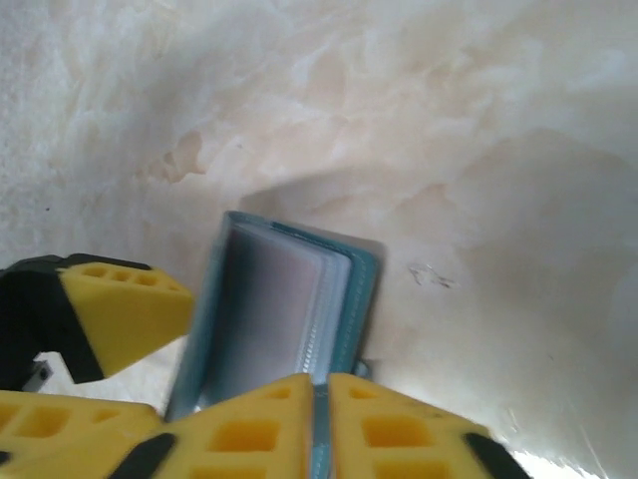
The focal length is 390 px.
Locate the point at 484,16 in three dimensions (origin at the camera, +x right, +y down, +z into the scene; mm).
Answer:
(52, -71, 122)

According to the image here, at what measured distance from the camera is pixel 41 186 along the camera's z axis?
390 mm

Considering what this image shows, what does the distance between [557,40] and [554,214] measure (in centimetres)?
4.9

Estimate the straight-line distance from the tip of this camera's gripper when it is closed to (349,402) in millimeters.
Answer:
21

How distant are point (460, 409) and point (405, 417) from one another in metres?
0.066

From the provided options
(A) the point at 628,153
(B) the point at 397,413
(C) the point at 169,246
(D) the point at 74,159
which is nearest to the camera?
(B) the point at 397,413

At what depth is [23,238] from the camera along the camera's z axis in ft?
1.394

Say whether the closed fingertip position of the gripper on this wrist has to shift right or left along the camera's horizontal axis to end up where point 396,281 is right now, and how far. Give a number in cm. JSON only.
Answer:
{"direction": "right", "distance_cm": 2.7}

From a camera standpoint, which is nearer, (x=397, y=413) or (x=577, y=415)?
(x=397, y=413)

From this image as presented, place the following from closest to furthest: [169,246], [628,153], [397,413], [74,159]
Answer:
[397,413] → [628,153] → [169,246] → [74,159]

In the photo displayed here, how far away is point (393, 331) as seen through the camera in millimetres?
140

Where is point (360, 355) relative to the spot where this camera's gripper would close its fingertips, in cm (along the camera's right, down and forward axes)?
(1.5, 0.7, 5.5)

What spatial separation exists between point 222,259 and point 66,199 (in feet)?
0.871

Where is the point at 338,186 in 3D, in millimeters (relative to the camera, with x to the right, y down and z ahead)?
(8, -23, 157)

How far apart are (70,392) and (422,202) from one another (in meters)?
0.341

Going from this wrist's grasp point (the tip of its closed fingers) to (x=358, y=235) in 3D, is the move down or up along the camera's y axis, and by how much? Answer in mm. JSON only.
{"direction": "up", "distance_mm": 39}

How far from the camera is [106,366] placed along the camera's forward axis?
0.189 m

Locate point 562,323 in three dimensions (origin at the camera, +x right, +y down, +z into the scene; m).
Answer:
(0.067, 0.022, 0.107)

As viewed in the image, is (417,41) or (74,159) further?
(74,159)

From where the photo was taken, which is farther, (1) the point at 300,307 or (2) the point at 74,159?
(2) the point at 74,159

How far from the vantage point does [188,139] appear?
8.84 inches

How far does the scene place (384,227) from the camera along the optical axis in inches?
5.63

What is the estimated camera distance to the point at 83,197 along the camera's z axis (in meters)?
0.322

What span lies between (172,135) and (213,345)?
13.6 centimetres

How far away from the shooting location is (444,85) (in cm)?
13.0

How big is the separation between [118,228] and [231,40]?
0.157m

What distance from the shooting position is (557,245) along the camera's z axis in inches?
4.26
